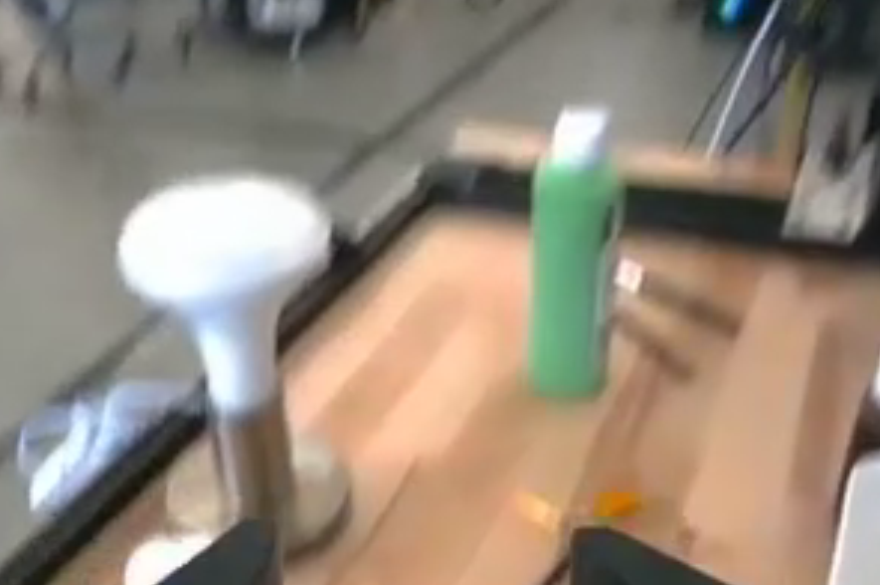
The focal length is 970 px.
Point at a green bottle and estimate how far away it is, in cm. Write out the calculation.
Location: (580, 186)
Edges: (531, 252), (614, 254)
Apparent size = sqrt((614 - 531)^2 + (254 - 252)^2) = 83 px
Physical size ≈ 4.2 cm
Distance = focal length * physical size / apparent size = 970 * 4.2 / 83 = 49.1 cm
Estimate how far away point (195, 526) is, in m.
0.466
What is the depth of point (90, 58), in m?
3.638
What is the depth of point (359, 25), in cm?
354.2
